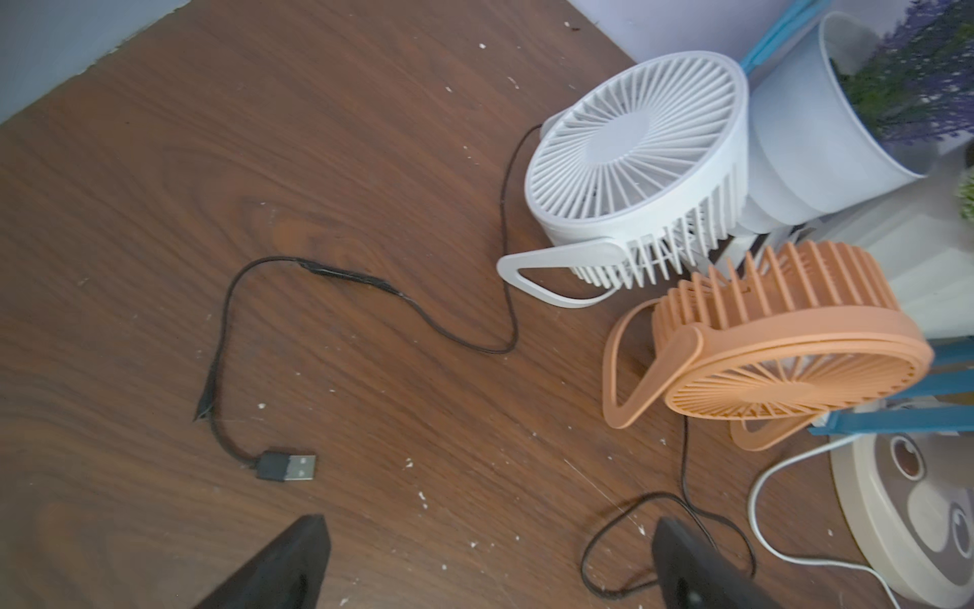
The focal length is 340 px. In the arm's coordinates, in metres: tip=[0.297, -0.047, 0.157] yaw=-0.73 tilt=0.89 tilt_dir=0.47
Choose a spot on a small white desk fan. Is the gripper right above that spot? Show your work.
Small white desk fan: pixel (647, 231)
Going straight down, the gripper lands at: (399, 486)
Gap right in the image ≈ 0.114 m
Gap up in the image ≈ 0.132 m
Image right, in the arm's axes = (cos(yaw), sin(yaw)) = (cos(-0.73), sin(-0.73)) = (0.745, -0.667)
Image up, in the arm's axes = (-sin(yaw), cos(yaw)) = (0.667, 0.745)
Move = gap right * image right + gap up * image up = 0.114 * (0.745, -0.667) + 0.132 * (0.667, 0.745) = (0.173, 0.022) m
New position = tip + move = (0.297, -0.047) + (0.173, 0.022) = (0.470, -0.025) m
Length of the move = sqrt(0.173^2 + 0.022^2) = 0.174 m
Lined up (within 0.02 m)? 0.174 >= 0.02, so no
